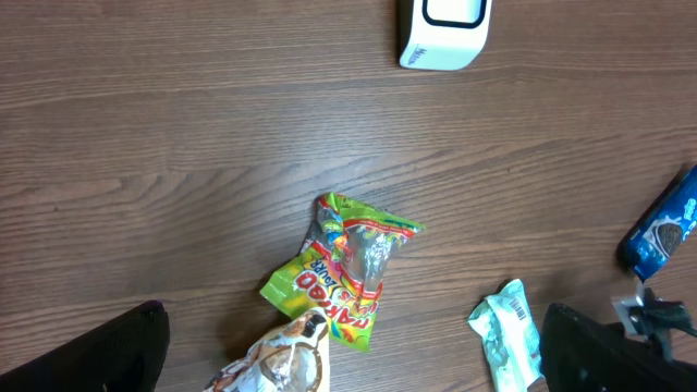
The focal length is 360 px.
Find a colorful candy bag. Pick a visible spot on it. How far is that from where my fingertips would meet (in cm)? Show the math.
Where the fingertips would meet: at (347, 322), depth ≈ 9.5 cm
Colorful candy bag: at (330, 278), depth ≈ 36.8 cm
Ahead = object depth − fingertip depth = 36.8 − 9.5 = 27.3 cm
Right of the fingertips ≈ -2.0 cm
Down from the fingertips ≈ 5.0 cm
Straight-line distance = √(ahead² + right² + down²) = √(27.3² + (-2.0)² + 5.0²) = 27.8 cm
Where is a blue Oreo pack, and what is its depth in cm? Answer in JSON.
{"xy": [661, 233], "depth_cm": 46.7}
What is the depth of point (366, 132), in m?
0.423
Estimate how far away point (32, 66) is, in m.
0.358
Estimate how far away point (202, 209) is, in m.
0.383
